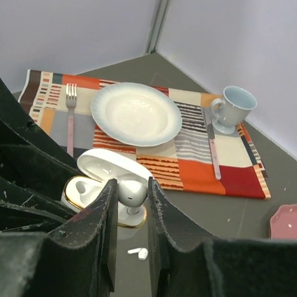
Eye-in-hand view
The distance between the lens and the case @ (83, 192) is 15.5 cm.
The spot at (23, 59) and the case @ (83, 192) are 56.8 cm apart.
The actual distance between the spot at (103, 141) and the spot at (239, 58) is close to 44.2 cm.
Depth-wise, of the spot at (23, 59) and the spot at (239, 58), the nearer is the spot at (23, 59).
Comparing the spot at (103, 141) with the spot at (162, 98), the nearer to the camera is the spot at (103, 141).
